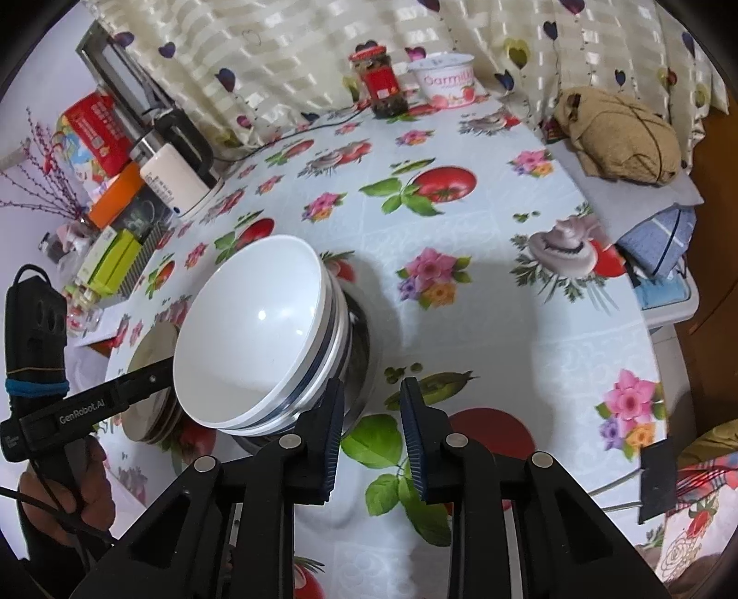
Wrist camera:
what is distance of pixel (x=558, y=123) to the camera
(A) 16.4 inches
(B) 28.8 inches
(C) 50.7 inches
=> (A) 16.4 inches
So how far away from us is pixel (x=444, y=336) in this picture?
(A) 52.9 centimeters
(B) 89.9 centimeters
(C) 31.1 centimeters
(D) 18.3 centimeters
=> (D) 18.3 centimeters
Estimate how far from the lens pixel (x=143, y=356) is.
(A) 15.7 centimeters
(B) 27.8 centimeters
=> (B) 27.8 centimeters
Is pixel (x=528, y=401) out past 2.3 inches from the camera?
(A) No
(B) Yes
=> (B) Yes
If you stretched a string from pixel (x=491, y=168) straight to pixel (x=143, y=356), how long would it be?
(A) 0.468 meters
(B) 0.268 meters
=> (A) 0.468 meters
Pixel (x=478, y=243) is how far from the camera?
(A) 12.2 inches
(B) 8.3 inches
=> (B) 8.3 inches
